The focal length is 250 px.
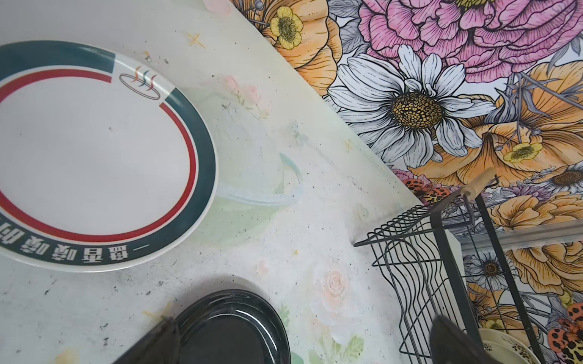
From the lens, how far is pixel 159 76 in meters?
0.27

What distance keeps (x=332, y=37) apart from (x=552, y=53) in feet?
1.12

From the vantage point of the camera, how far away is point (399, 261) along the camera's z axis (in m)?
0.53

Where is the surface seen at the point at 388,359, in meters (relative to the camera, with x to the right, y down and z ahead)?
(0.166, 0.282, 0.418)

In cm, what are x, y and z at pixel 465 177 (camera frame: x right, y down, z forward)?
(43.4, -1.1, 61.2)

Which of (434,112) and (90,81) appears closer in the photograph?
(90,81)

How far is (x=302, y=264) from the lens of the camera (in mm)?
363

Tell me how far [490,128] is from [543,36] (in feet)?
0.55

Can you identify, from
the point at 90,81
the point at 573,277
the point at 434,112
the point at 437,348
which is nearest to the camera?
the point at 437,348

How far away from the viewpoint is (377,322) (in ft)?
1.40

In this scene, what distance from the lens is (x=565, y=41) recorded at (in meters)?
0.36

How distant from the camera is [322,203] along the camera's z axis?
1.404ft

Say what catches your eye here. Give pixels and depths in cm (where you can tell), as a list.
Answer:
- dish rack [420, 268]
- black plate [231, 354]: 25.7 cm

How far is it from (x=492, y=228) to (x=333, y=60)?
0.47 metres

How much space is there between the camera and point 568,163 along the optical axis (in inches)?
20.33

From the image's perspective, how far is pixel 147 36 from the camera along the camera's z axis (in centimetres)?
31.8

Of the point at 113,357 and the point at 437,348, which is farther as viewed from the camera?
the point at 113,357

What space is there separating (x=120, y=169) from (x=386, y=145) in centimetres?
52.3
